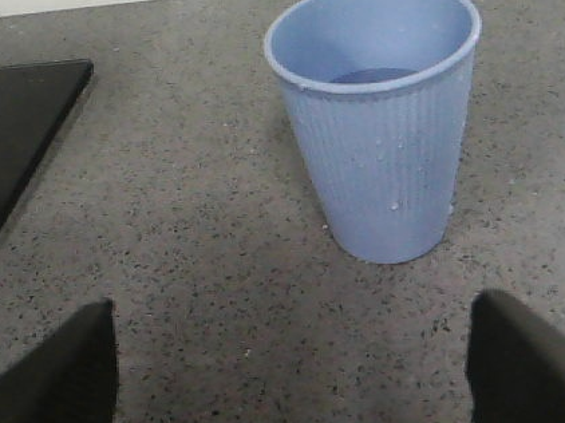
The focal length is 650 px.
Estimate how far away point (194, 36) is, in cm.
50.2
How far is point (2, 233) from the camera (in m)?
0.365
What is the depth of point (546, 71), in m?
0.395
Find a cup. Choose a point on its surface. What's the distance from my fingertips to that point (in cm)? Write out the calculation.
Where the fingertips would meet: at (299, 343), depth ≈ 11.7 cm
Cup: at (368, 58), depth ≈ 30.1 cm
Ahead = object depth - fingertip depth = 30.1 - 11.7 = 18.4 cm
Right of the fingertips ≈ 3.3 cm
Down from the fingertips ≈ -8.1 cm
Total distance = √(ahead² + right² + down²) = √(18.4² + 3.3² + (-8.1)²) = 20.4 cm
